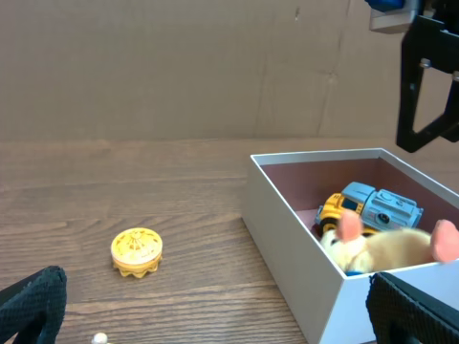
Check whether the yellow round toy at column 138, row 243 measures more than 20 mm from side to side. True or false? True.
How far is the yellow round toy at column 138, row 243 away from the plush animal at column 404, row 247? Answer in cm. Around 25.5 cm.
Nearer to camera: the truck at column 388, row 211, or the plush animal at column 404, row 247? The plush animal, by the look of it.
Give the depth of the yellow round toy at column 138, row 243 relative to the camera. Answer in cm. Depth: 31.8 cm.
